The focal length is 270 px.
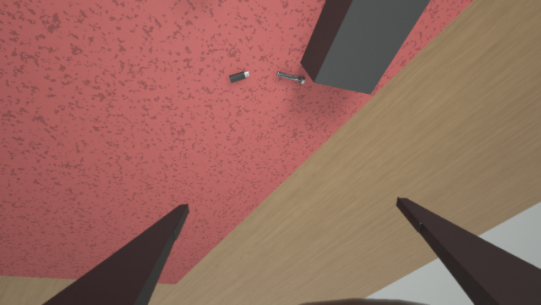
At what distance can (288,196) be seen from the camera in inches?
80.09

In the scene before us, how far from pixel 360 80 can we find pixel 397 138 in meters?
1.636

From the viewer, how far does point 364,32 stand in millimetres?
352

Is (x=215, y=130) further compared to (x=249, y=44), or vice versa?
(x=215, y=130)

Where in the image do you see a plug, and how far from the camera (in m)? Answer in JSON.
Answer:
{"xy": [238, 76], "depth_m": 0.415}

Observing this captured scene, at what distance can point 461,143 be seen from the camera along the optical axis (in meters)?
2.093

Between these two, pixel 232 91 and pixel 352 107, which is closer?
pixel 232 91

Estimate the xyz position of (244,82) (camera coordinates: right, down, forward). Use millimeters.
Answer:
(-41, -112, 434)

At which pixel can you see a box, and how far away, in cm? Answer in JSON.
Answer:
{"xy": [358, 41], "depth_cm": 35.9}

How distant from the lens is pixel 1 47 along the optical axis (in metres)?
0.324

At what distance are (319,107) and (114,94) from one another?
339mm

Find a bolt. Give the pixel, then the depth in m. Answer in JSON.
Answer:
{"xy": [291, 76], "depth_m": 0.436}

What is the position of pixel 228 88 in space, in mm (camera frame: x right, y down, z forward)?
(-67, -102, 434)

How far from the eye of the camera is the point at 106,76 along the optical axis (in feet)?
1.236

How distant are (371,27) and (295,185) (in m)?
1.651

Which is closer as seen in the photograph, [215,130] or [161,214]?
[215,130]

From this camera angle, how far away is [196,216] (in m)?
0.648

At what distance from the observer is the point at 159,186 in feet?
1.804

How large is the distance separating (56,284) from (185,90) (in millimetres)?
2536

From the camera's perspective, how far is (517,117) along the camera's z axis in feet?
6.653
